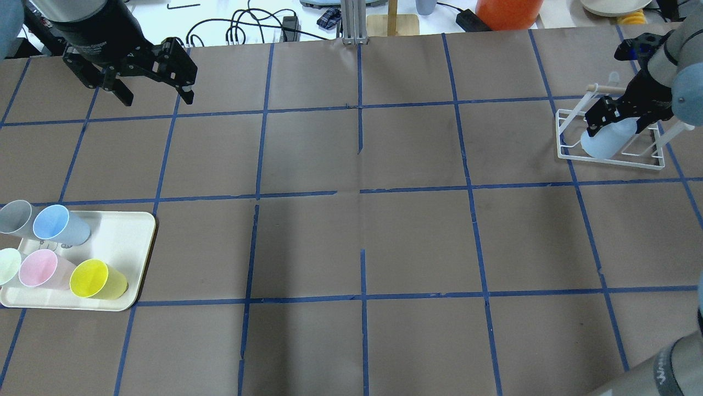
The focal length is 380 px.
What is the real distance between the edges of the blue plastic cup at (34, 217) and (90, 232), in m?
0.106
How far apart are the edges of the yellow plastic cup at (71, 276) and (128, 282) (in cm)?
10.1
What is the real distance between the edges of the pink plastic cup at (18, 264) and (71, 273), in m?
0.098
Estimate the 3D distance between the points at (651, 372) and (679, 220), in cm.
67.4
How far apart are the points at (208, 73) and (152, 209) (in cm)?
40.9
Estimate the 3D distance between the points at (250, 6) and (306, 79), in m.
0.445
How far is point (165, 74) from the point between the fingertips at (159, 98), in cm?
7.6
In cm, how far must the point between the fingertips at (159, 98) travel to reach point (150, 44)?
10.6
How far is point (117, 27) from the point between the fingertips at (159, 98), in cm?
15.0
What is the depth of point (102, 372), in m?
0.749
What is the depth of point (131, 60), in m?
0.471
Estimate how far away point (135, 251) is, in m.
0.851
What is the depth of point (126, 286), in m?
0.809
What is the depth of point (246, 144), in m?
0.952
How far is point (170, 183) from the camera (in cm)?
91.8
